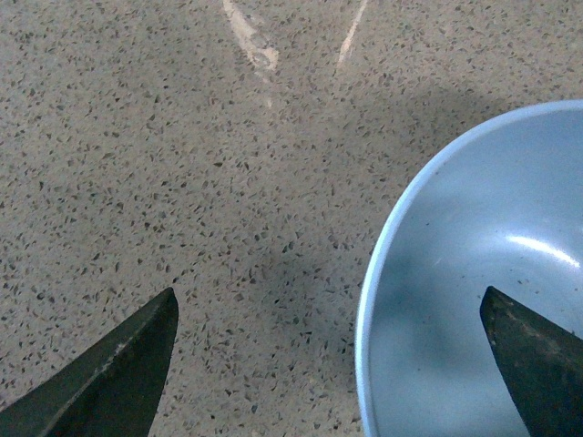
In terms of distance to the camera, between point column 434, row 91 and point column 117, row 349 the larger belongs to point column 434, row 91.
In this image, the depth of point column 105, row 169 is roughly 15 centimeters.
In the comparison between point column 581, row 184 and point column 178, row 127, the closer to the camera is point column 581, row 184.
